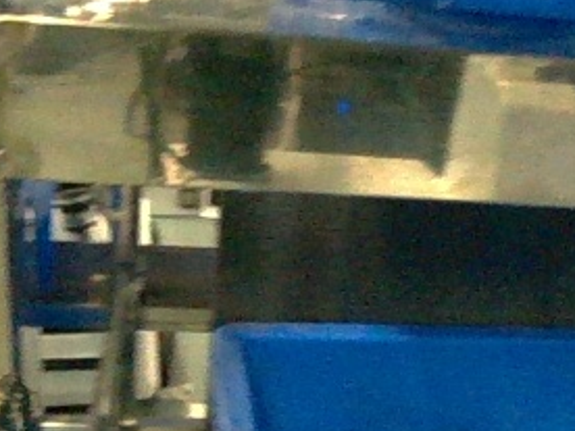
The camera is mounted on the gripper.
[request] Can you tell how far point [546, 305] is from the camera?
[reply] 54.2 cm.
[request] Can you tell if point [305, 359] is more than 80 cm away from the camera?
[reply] No.
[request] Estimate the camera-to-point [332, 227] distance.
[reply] 50.7 cm.
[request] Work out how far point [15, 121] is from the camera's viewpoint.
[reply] 17.4 cm.
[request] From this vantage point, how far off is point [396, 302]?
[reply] 52.8 cm.
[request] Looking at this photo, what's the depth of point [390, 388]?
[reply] 52.3 cm.
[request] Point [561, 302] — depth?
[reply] 54.2 cm.
